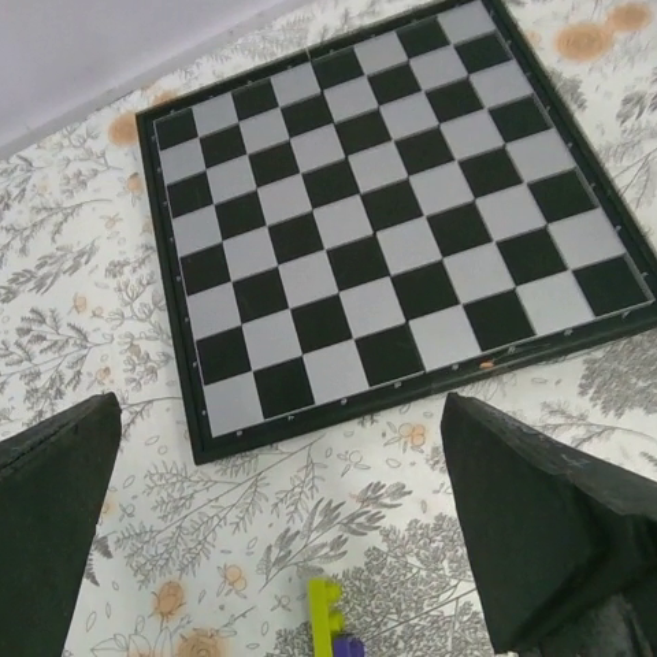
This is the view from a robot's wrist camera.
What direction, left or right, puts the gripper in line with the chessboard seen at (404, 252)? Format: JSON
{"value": "right"}
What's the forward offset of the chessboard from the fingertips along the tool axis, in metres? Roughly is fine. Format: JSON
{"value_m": 0.22}
